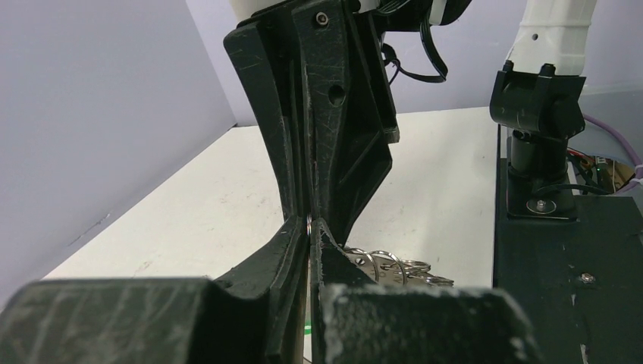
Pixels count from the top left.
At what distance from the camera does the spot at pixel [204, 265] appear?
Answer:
48.5 centimeters
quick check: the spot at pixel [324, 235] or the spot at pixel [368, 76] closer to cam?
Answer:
the spot at pixel [324, 235]
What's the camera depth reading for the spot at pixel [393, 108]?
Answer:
19.8 centimeters
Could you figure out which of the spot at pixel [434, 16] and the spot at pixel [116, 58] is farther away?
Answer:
the spot at pixel [116, 58]
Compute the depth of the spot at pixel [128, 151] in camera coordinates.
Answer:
74.5 centimeters
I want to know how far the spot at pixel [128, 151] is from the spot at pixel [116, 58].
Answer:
20.1 centimeters
